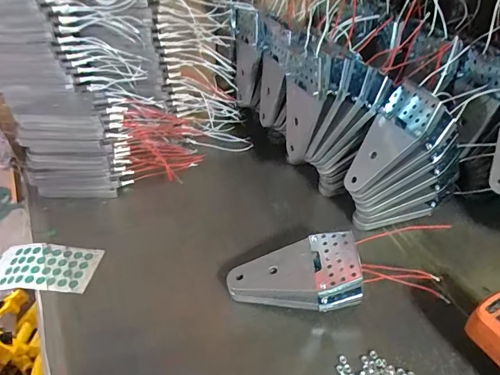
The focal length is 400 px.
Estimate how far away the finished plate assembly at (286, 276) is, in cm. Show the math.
Opposite edges: (228, 293), (360, 263)
Actual span ≈ 13.8 cm
Span in the image = √((360 - 228)² + (293 - 263)²) = 135 px
Distance from the camera = focal length × actual span / span in the image = 400 × 13.8 / 135 = 40.9 cm
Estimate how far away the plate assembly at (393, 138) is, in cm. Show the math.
Opposite edges: (428, 91), (347, 190)
Actual span ≈ 14.5 cm
Span in the image = √((428 - 347)² + (190 - 91)²) = 128 px
Distance from the camera = focal length × actual span / span in the image = 400 × 14.5 / 128 = 45.3 cm
